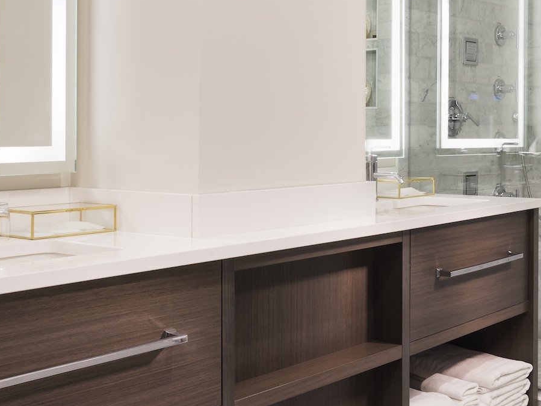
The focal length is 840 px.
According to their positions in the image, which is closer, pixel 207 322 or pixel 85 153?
pixel 207 322

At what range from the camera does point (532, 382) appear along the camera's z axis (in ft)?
9.62

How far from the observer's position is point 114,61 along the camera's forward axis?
2212mm

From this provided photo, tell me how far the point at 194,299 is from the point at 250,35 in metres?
0.69

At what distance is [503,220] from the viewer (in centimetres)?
278

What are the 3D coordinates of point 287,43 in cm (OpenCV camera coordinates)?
(5, -42, 222)

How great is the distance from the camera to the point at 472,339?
305cm

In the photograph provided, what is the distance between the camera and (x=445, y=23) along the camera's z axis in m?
3.20

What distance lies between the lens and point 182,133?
2044 mm

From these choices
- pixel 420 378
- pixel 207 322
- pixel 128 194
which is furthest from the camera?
pixel 420 378

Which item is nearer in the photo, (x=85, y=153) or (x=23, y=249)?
(x=23, y=249)

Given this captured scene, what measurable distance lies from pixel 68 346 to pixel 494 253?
5.17 ft

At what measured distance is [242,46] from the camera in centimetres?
210

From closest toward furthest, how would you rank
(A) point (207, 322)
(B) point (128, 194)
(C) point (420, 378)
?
1. (A) point (207, 322)
2. (B) point (128, 194)
3. (C) point (420, 378)

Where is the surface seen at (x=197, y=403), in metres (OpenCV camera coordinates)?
(-0.14, 0.42, 1.83)

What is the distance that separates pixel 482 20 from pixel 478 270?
1067 mm

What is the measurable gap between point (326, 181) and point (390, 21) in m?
1.12

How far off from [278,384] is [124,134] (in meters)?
0.73

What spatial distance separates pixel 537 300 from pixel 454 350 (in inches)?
13.8

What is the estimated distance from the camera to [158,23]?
2.09m

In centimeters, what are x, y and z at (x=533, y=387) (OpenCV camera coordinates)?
(94, 67, 293)

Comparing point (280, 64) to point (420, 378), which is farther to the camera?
point (420, 378)

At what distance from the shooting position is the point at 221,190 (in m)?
2.07
